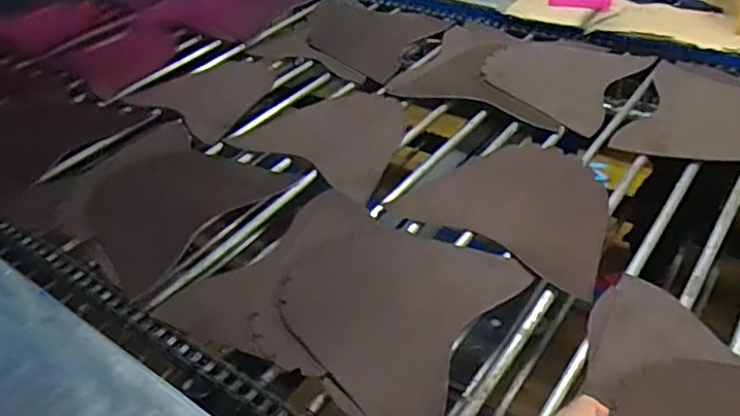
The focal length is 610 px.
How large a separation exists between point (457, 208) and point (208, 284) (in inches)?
11.96

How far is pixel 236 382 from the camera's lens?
22.44 inches

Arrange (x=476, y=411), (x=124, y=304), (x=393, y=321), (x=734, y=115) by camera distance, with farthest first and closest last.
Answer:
1. (x=734, y=115)
2. (x=124, y=304)
3. (x=393, y=321)
4. (x=476, y=411)

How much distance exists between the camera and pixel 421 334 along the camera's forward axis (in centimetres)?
58.2

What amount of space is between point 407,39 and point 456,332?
0.67m

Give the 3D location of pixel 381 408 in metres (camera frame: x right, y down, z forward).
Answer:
(0.010, 0.174, 0.528)

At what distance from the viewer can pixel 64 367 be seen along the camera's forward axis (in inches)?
22.63

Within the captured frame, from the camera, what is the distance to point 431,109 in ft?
3.06

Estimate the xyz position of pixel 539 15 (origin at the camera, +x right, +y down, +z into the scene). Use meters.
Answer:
(0.299, -0.339, 1.075)

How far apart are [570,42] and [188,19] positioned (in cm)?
72.2

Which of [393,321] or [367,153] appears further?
[367,153]

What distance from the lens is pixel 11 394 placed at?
561 mm

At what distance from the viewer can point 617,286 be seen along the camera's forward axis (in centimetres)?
62.1

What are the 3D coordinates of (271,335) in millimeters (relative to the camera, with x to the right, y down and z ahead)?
(-96, 124, 593)

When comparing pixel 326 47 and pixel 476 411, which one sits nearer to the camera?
pixel 476 411

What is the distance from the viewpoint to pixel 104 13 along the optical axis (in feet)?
4.59

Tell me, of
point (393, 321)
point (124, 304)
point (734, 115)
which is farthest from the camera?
point (734, 115)

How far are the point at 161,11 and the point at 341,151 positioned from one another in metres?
0.54

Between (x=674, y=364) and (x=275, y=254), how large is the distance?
41.4cm

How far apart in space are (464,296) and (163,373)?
0.30 meters

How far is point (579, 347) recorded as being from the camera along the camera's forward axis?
1.850 ft

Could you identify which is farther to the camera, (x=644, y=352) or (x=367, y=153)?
(x=367, y=153)

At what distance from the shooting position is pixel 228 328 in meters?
0.61
